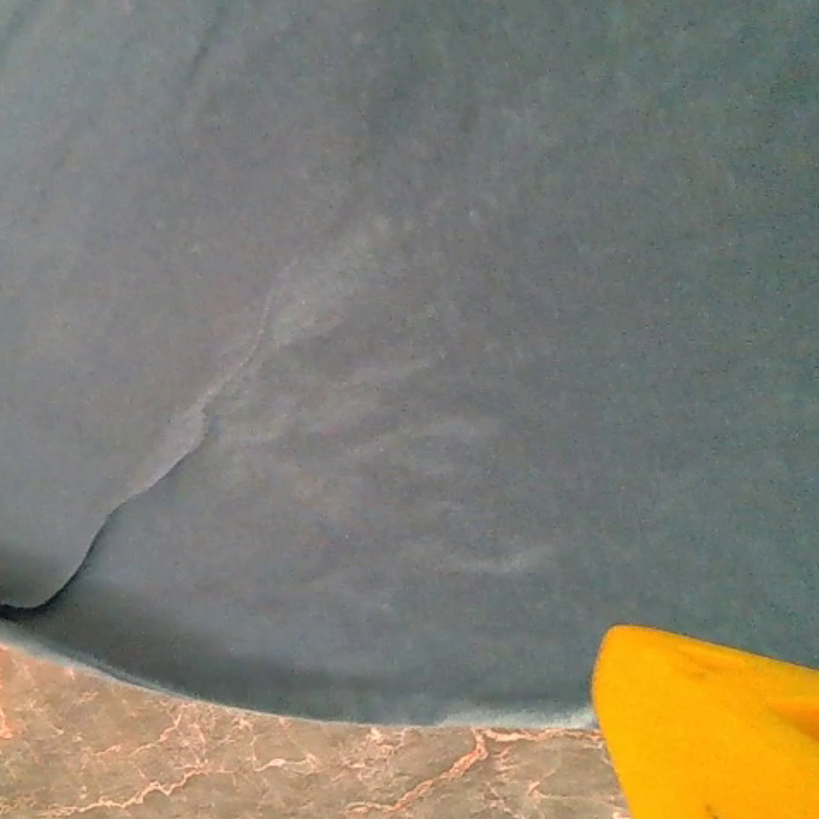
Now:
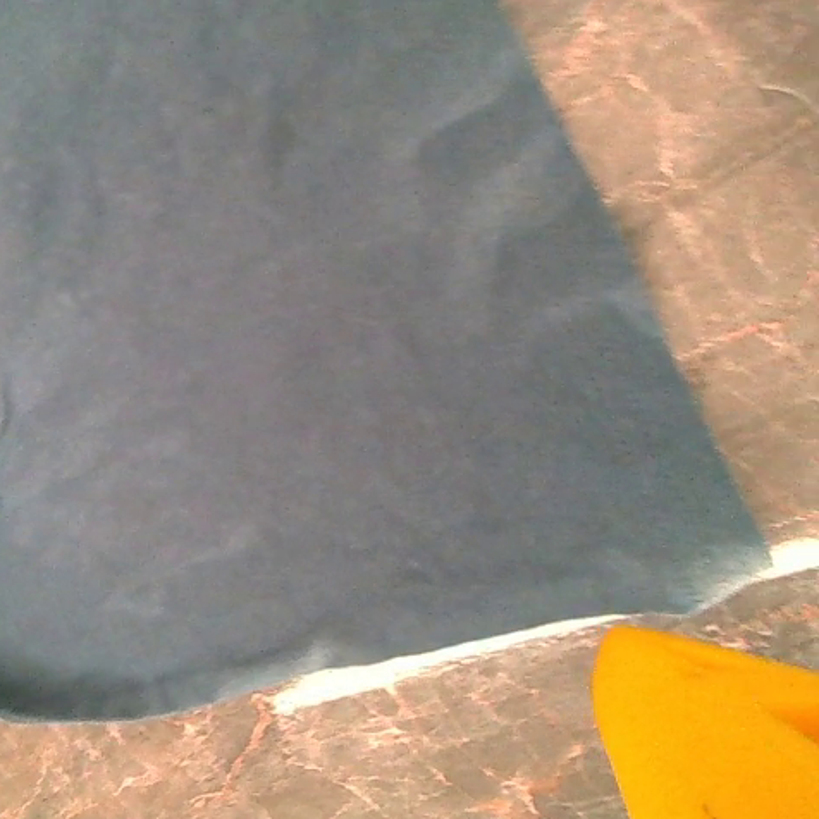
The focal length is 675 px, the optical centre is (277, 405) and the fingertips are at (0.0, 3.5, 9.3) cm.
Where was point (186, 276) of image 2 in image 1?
[570, 234]
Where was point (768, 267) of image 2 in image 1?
out of view
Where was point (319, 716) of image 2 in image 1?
[552, 770]
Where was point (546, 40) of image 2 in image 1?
out of view
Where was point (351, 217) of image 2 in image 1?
out of view
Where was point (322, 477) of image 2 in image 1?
[675, 521]
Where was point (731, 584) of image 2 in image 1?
out of view
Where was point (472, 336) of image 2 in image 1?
out of view
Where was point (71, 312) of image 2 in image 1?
[384, 242]
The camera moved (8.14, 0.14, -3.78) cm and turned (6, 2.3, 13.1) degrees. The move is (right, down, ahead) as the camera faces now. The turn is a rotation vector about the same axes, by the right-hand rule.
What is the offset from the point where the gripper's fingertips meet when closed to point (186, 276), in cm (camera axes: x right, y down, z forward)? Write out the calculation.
In image 1: (570, 234)
Lens distortion: small
With the camera's turn undone = (570, 234) rotated by (-6, -2.3, -13.1) degrees = (495, 253)
Disparity in x = 495 - 186 = 309 px
Pixels from centre = 495 - 277 = 218 px
Depth = (focal length × move right - pixels from centre × move ahead) / disparity = (675 × 8.14 - 218 × (-3.78)) / 309 = (5494.5 - (-824.04)) / 309 = 6318.54 / 309 = 20.4 cm
Right of the camera = (x - centre x) × depth / focal length = (186 - 277) × 20.4 / 675 = -2.8 cm
Down from the camera = (y - centre y) × depth / focal length = (276 - 405) × 20.4 / 675 = -3.9 cm
Offset = (right, down, depth) - fingertips = (-2.8, -3.9, 20.4) - (0.0, 3.5, 9.3) = (-2.8, -7.4, 11.1) cm
Between the fingers? no
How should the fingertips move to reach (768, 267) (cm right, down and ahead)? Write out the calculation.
In image 1: out of view, so can't triangulate
Depth ≈ 14.6 cm
Right of the camera ≈ 10.8 cm
Down from the camera ≈ -3.0 cm
Offset = (right, down, depth) - fingertips = (10.8, -3.0, 14.6) - (0.0, 3.5, 9.3) = (10.8, -6.5, 5.3) cm
Between the fingers? no
